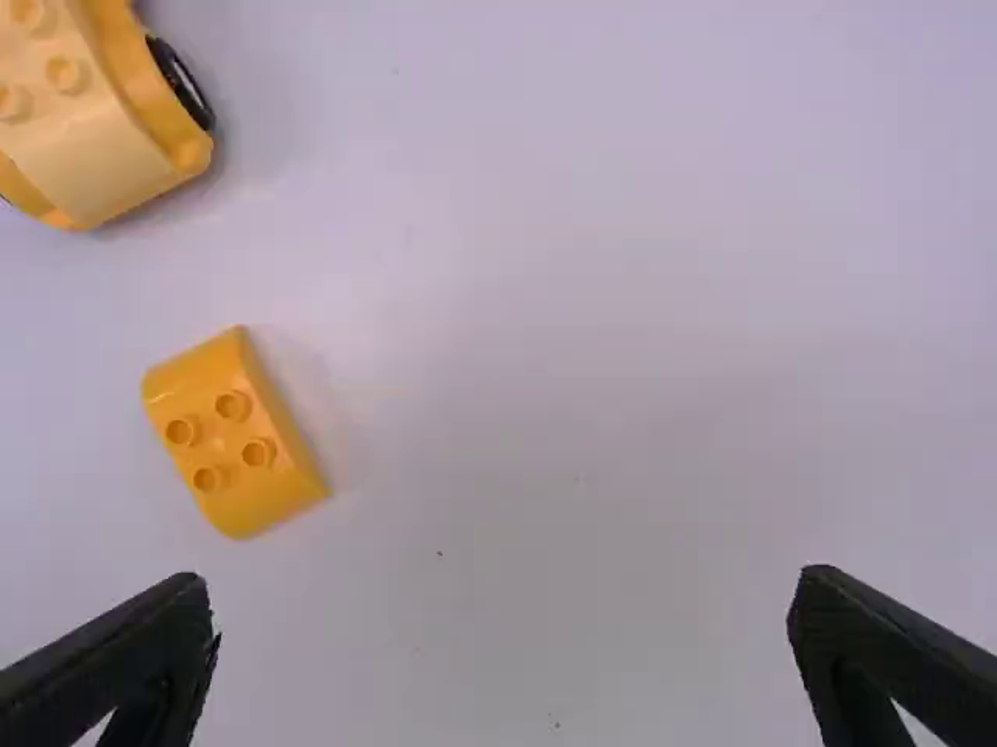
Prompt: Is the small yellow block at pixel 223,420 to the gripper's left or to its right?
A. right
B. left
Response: B

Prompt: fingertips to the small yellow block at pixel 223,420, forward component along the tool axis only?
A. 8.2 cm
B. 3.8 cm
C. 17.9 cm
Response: A

